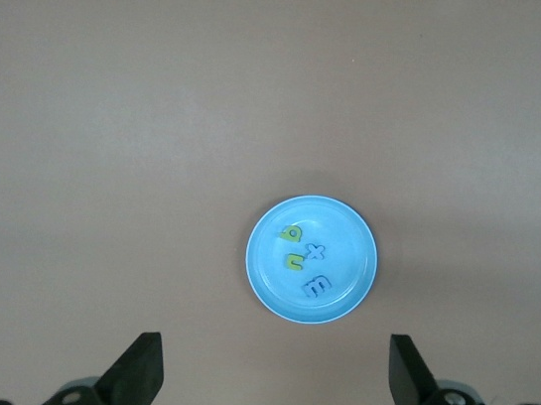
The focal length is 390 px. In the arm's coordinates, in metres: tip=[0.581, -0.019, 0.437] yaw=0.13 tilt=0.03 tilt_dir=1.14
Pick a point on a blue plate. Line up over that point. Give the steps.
Blue plate: pixel (311, 251)
Spot straight below the gripper: (289, 233)
Error right in the picture ≈ 0.033 m
Error up in the picture ≈ -0.030 m
Picture right, in the arm's axes = (cos(yaw), sin(yaw)) = (cos(0.13), sin(0.13)) = (0.992, 0.130)
Picture up, in the arm's axes = (-sin(yaw), cos(yaw)) = (-0.130, 0.992)
Move = error right × picture right + error up × picture up = 0.033 × (0.992, 0.130) + (-0.030) × (-0.130, 0.992) = (0.037, -0.025) m
New position = tip + move = (0.581, -0.019) + (0.037, -0.025) = (0.618, -0.044) m
Distance to move = √(0.037² + (-0.025)²) = 0.045 m
Lined up already (within 0.02 m)? 0.045 ≥ 0.02, so no
